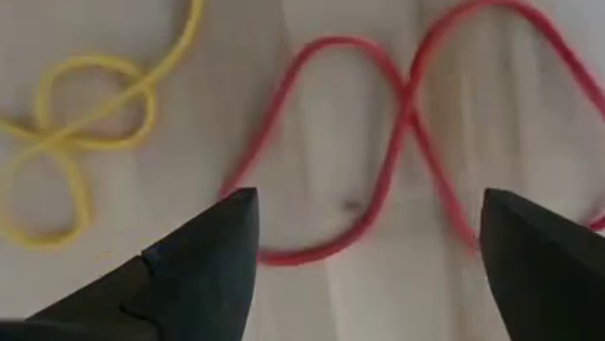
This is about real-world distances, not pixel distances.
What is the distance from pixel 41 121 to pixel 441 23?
102mm

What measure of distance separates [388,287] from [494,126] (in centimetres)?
5.4

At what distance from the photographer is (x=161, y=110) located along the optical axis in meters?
0.13

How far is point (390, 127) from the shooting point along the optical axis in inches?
5.31

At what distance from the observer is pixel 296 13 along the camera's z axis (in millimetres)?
125

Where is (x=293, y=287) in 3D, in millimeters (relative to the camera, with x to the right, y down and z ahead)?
(-2, 32, 149)

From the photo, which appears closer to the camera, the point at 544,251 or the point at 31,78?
the point at 544,251

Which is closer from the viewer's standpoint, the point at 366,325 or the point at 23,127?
the point at 23,127

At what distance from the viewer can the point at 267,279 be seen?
14.8 centimetres

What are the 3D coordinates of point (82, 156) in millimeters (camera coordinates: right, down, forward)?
(-55, -4, 135)

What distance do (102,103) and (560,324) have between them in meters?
0.11

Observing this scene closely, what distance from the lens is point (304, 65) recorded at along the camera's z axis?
0.13 metres

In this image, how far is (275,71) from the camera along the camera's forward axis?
129mm

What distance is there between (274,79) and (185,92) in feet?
0.07

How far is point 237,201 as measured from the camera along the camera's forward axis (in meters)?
0.10

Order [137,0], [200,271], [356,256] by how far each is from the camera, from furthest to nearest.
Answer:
[356,256], [137,0], [200,271]

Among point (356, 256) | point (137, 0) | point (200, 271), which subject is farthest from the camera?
point (356, 256)

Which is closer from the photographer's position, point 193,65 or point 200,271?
point 200,271

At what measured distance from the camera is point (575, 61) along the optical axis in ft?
0.43

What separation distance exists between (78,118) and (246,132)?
42 millimetres

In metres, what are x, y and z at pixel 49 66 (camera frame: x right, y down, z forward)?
(-0.061, -0.025, 0.127)

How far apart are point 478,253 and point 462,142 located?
0.110 ft

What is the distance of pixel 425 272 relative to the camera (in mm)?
149
